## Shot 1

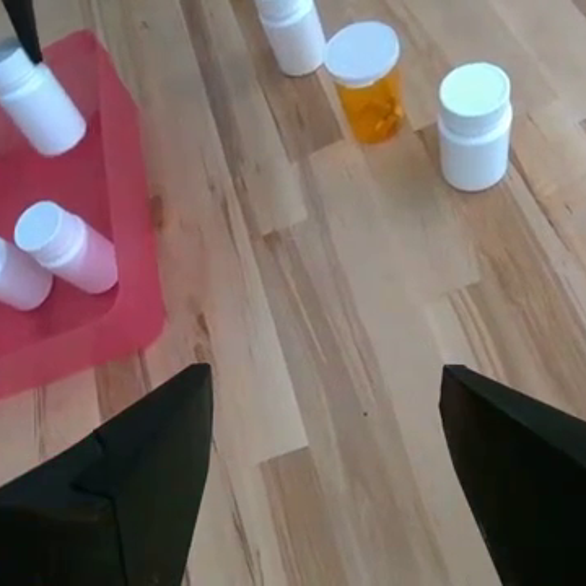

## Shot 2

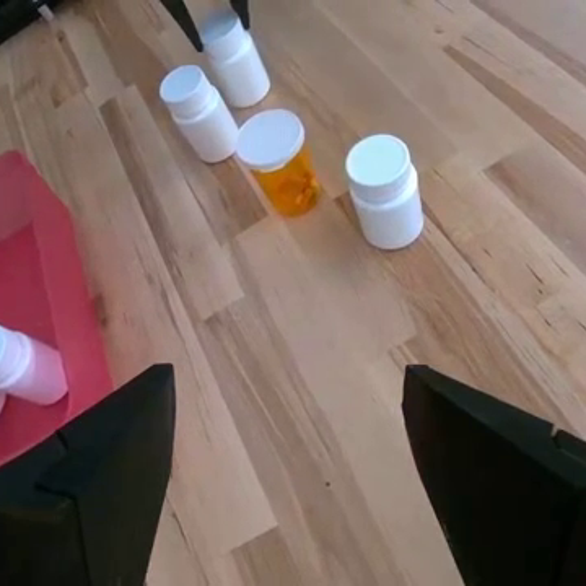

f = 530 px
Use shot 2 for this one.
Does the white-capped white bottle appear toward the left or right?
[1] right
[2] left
2
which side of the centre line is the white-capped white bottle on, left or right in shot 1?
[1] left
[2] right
1
